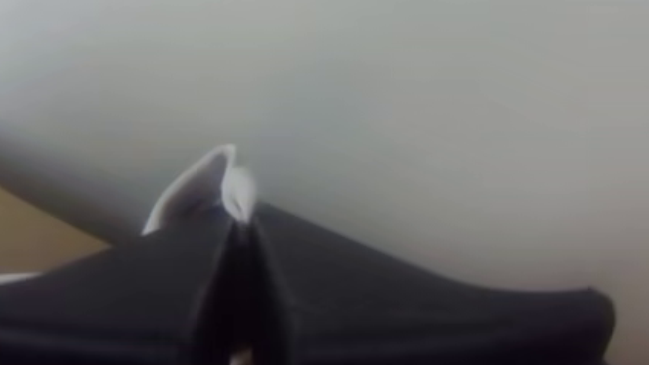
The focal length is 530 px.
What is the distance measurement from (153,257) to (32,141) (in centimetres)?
50.7

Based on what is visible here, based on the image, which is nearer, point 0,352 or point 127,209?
point 0,352

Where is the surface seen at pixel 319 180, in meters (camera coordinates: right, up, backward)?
(-0.004, 0.001, -0.474)

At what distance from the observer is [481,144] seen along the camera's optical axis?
1.437ft

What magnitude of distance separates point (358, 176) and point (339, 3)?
0.16 m

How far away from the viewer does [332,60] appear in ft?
1.33

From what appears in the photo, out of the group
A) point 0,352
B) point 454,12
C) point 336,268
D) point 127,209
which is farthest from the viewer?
point 127,209

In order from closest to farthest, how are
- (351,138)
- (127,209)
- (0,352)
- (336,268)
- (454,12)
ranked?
(0,352)
(336,268)
(454,12)
(351,138)
(127,209)

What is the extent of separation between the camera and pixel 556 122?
42.0cm

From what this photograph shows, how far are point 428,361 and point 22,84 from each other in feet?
1.70

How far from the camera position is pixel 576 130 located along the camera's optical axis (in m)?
0.42

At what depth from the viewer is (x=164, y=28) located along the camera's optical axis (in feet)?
1.31

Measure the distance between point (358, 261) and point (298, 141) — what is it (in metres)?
0.39

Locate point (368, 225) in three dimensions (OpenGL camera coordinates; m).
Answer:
(0.042, -0.041, -0.500)

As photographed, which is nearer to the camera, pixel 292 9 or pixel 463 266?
pixel 292 9

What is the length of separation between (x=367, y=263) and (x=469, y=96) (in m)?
0.37

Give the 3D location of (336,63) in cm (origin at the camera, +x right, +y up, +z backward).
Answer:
(1.0, 9.3, -40.6)

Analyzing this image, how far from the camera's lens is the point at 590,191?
0.46 meters

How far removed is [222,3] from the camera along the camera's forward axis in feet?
1.26

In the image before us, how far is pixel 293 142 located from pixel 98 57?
0.19 metres

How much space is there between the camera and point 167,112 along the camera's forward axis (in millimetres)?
448

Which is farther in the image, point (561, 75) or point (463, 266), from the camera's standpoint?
point (463, 266)

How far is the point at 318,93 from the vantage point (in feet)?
1.39
